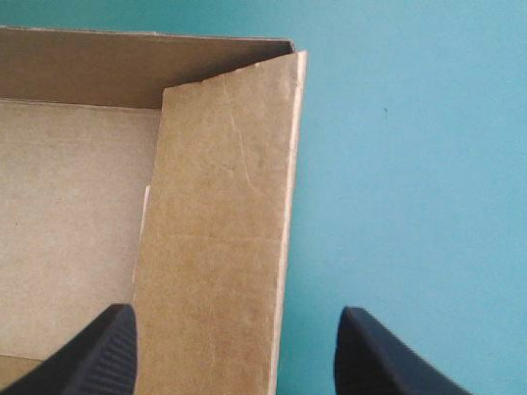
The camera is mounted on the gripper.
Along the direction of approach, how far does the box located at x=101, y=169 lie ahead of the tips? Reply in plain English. The fingertips would come level with the box after a forward move of 22.0 cm.
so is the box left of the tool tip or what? Yes.
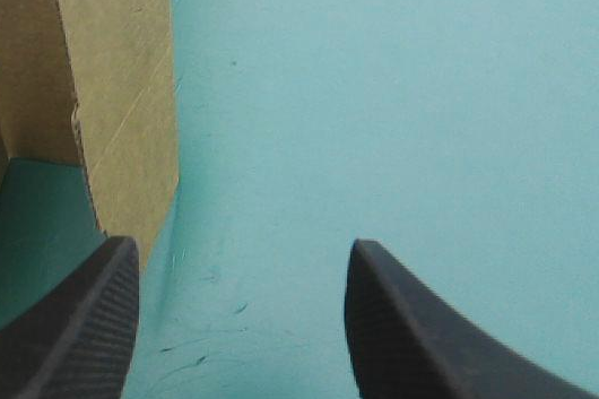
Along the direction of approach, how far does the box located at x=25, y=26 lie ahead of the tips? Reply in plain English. The fingertips would come level with the box after a forward move of 15.7 cm.
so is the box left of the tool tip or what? Yes.
